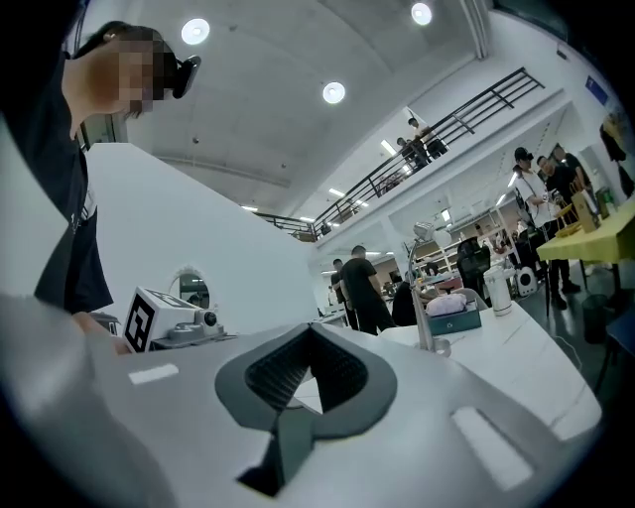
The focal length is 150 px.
What is the depth value of the lamp at pixel (424, 327)?
=> 0.39 m
What is the depth value of the spot at pixel (236, 164)?
=> 4.74 m
What is the depth value of the spot at pixel (304, 318)?
=> 2.09 m
What is the depth value of the spot at pixel (370, 166)?
=> 5.43 m
What is the depth value of the spot at pixel (432, 250)?
=> 5.22 m
What is the depth value of the spot at pixel (277, 130)?
=> 3.96 m
